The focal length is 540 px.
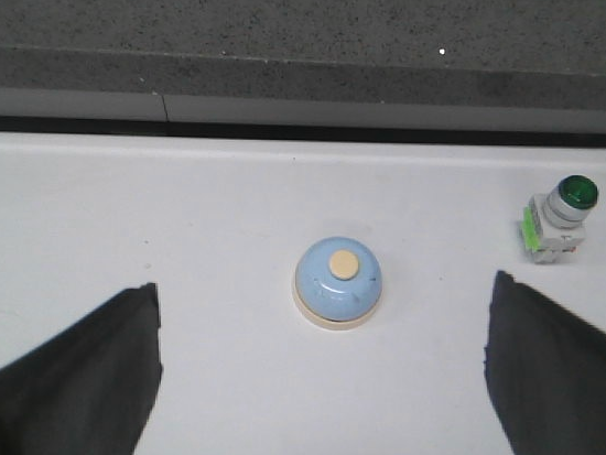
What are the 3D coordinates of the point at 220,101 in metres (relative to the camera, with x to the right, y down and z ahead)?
(-0.064, -0.098, 0.417)

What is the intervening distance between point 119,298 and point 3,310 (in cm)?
31.0

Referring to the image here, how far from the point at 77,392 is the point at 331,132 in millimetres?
395

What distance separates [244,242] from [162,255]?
0.192 feet

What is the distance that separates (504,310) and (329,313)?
0.841ft

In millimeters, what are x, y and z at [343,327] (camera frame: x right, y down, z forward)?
(28, 68, 373)

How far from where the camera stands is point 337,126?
0.46m

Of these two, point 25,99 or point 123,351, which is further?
point 25,99

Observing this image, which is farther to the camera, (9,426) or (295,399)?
(295,399)

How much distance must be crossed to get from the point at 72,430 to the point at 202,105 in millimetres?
365

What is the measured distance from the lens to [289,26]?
0.39 m

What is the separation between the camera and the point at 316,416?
348 mm

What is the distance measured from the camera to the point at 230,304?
1.249 feet

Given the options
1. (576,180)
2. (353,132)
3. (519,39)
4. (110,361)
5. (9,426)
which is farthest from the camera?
(353,132)

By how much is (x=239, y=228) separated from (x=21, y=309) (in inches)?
6.01

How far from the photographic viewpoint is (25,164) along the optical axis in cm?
42.7

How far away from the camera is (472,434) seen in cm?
34.7

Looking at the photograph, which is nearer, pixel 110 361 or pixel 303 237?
pixel 110 361

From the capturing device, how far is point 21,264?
15.22 inches

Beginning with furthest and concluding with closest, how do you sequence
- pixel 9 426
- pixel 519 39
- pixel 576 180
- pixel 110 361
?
pixel 519 39, pixel 576 180, pixel 110 361, pixel 9 426

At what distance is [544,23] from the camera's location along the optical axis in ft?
1.33

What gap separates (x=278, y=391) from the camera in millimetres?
354

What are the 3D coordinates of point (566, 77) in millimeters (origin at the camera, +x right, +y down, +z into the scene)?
(191, -108, 382)
